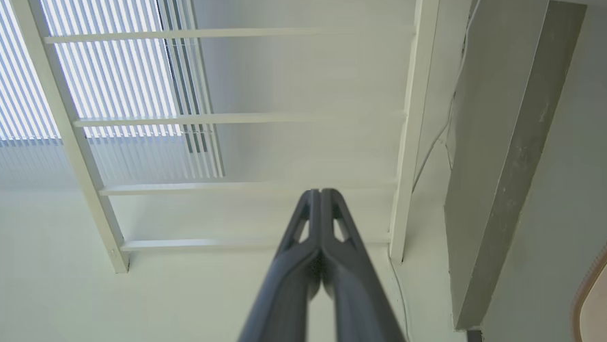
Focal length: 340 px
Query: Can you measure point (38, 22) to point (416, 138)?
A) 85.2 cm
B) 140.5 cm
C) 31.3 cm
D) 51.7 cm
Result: A
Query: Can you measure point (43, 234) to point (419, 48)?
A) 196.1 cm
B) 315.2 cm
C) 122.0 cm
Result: C
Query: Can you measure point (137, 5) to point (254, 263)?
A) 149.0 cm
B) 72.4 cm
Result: B
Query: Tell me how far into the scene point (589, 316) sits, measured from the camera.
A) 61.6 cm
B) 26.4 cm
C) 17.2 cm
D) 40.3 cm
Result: D
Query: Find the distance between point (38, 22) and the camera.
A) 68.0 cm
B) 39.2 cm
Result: A
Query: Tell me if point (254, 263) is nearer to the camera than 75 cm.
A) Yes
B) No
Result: B
